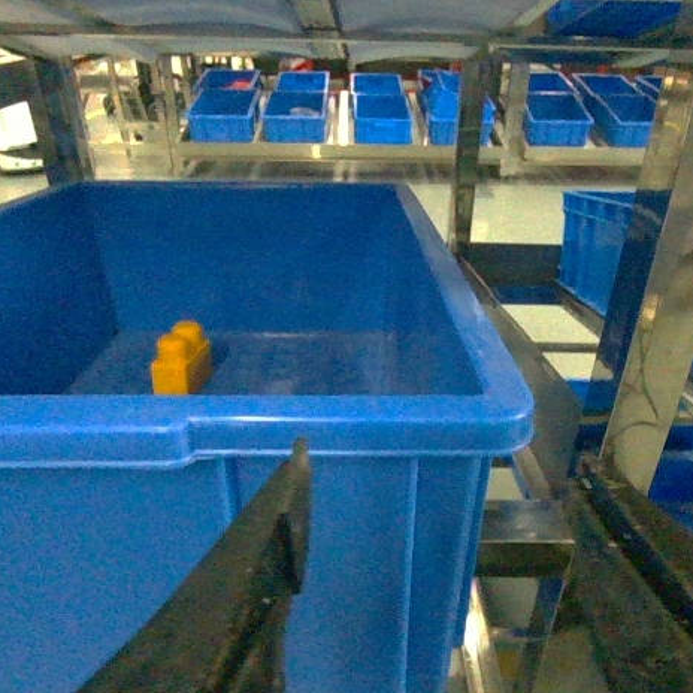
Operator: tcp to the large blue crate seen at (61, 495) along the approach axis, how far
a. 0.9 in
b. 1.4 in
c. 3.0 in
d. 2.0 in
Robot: c.
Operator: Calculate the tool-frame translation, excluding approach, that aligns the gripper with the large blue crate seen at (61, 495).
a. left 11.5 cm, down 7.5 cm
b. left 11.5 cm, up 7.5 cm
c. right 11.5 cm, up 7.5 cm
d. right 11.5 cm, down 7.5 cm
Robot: a.
